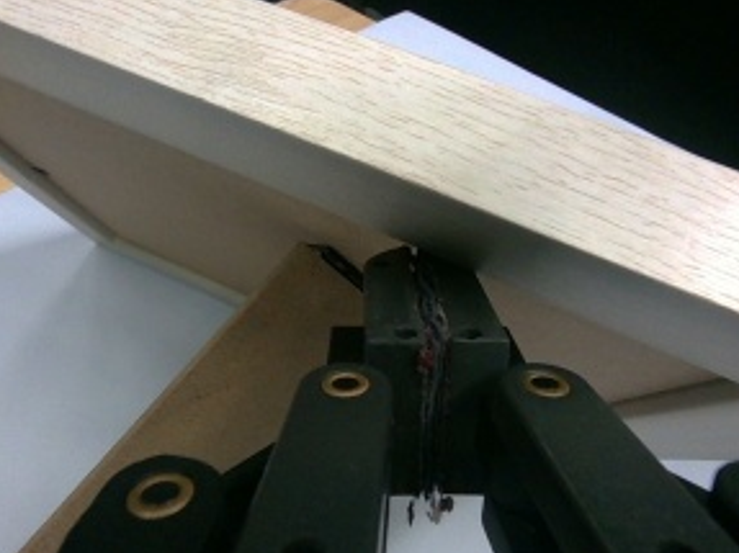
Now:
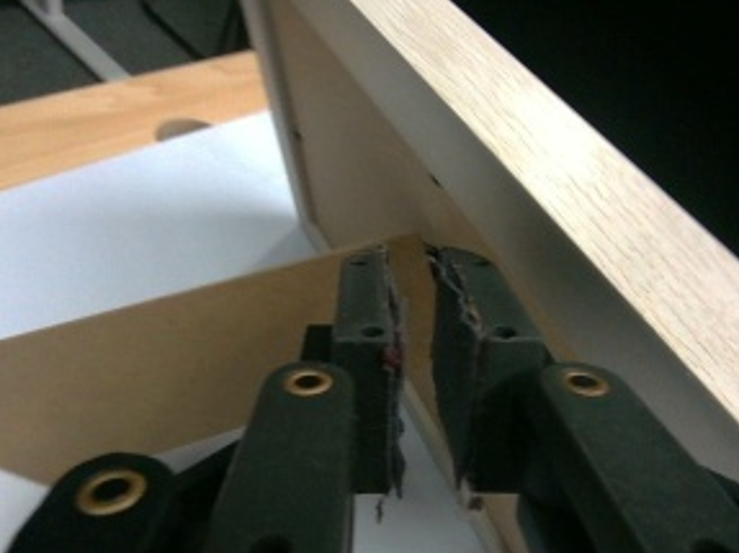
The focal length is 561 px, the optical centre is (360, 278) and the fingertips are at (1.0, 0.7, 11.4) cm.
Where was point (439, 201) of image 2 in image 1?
[306, 210]
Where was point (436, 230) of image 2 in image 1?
[319, 233]
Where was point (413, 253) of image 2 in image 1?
[309, 258]
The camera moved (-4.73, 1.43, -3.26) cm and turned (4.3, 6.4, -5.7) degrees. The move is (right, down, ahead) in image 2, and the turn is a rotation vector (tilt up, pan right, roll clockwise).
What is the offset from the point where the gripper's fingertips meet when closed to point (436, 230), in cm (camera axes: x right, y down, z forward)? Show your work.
In image 1: (319, 233)
Lens distortion: small
Corrected for the turn = (319, 233) rotated by (-4.3, -6.4, 5.7) degrees = (258, 268)
Disparity in x = 258 - 436 = -178 px
Pixels from centre = 258 - 360 = -102 px
Depth = (focal length × move right - pixels from centre × move ahead) / disparity = (561 × (-4.73) - (-102) × (-3.26)) / (-178) = (-2653.53 - 332.52) / (-178) = -2986.05 / (-178) = 16.8 cm
Right of the camera = (x - centre x) × depth / focal length = (436 - 360) × 16.8 / 561 = 2.3 cm
Down from the camera = (y - centre y) × depth / focal length = (230 - 278) × 16.8 / 561 = -1.4 cm
Offset = (right, down, depth) - fingertips = (2.3, -1.4, 16.8) - (1.0, 0.7, 11.4) = (1.3, -2.1, 5.4) cm
Would closing now pinch that exact spot? no
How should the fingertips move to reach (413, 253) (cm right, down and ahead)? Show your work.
In image 1: (309, 258)
Lens distortion: small
Corrected for the turn = (309, 258) rotated by (-4.3, -6.4, 5.7) degrees = (245, 292)
Disparity in x = 245 - 413 = -168 px
Pixels from centre = 245 - 360 = -115 px
Depth = (focal length × move right - pixels from centre × move ahead) / disparity = (561 × (-4.73) - (-115) × (-3.26)) / (-168) = (-2653.53 - 374.9) / (-168) = -3028.43 / (-168) = 18.0 cm
Right of the camera = (x - centre x) × depth / focal length = (413 - 360) × 18.0 / 561 = 1.7 cm
Down from the camera = (y - centre y) × depth / focal length = (253 - 278) × 18.0 / 561 = -0.8 cm
Offset = (right, down, depth) - fingertips = (1.7, -0.8, 18.0) - (1.0, 0.7, 11.4) = (0.7, -1.5, 6.6) cm
Would closing now pinch that exact spot? no
